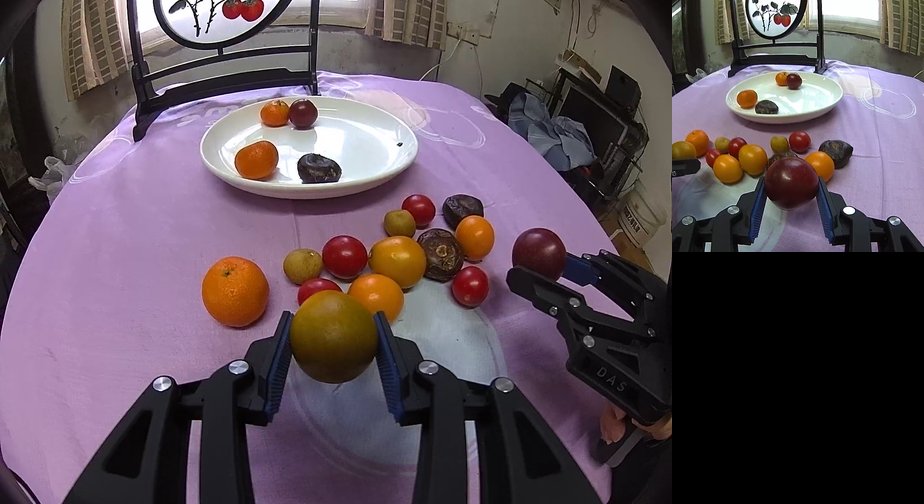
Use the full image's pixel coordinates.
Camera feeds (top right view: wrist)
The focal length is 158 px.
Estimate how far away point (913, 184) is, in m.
0.161
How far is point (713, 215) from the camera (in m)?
0.153
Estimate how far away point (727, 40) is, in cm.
94.3
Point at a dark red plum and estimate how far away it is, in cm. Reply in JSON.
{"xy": [791, 183], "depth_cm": 9.3}
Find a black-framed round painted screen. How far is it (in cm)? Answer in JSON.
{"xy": [777, 5], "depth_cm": 37.0}
